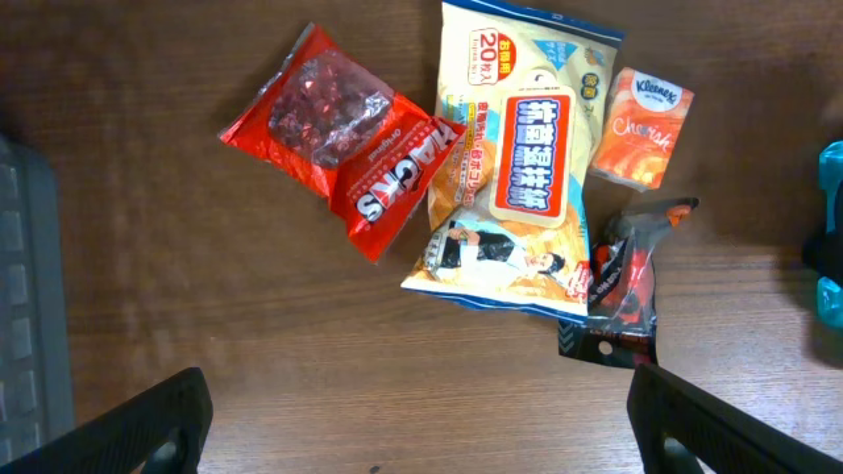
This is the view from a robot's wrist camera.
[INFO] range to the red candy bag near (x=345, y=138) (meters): 0.30
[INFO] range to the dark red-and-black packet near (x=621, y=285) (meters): 0.29
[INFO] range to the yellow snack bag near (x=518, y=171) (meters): 0.29
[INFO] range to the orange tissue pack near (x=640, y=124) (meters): 0.30
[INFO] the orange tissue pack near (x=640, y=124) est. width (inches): 2
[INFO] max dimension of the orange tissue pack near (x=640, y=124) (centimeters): 8
